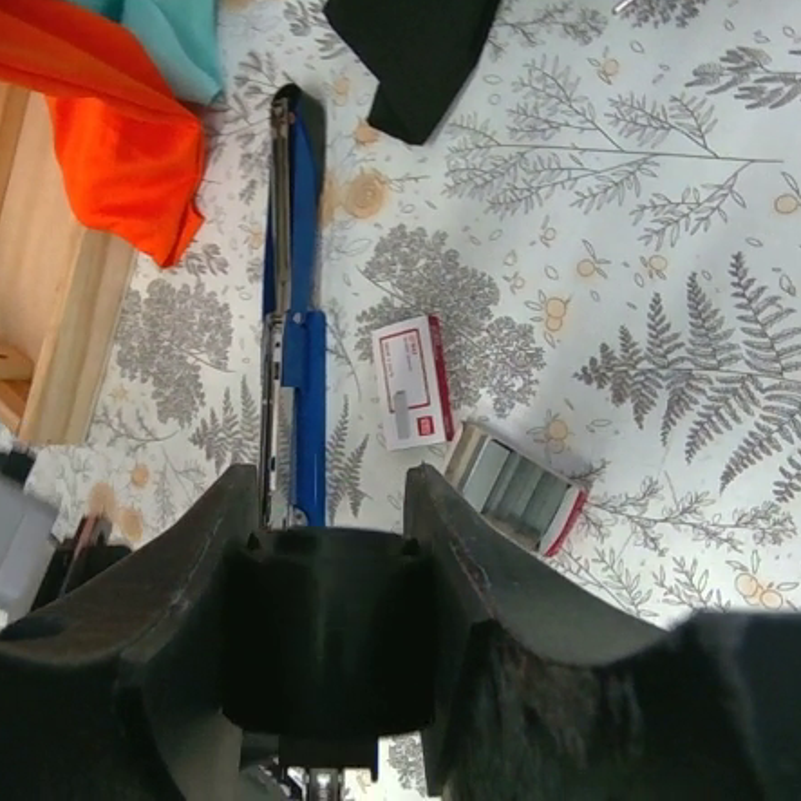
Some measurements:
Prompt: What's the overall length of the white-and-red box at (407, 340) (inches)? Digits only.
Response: 2.7

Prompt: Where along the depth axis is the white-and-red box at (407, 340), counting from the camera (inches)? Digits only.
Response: 16.7

